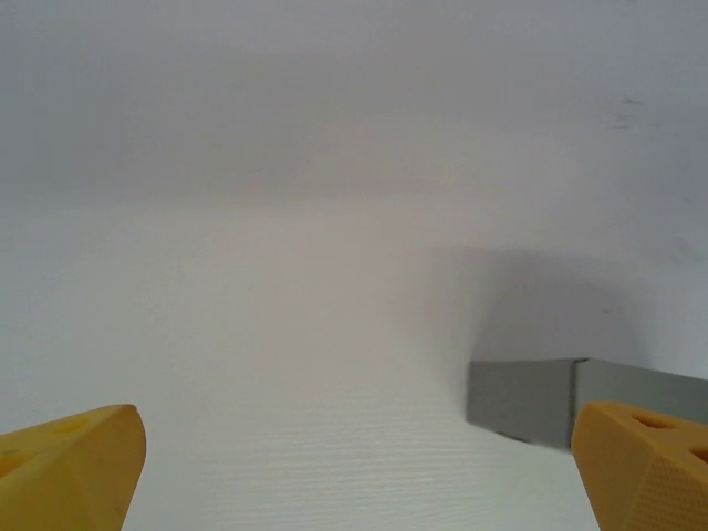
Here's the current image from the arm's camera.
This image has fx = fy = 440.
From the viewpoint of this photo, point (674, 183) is 0.370 m away.
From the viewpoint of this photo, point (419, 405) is 0.282 m away.
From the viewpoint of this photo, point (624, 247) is 0.344 m away.
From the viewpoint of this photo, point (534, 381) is 0.225 m away.
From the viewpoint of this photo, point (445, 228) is 0.314 m away.
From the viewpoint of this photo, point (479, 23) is 0.364 m away.
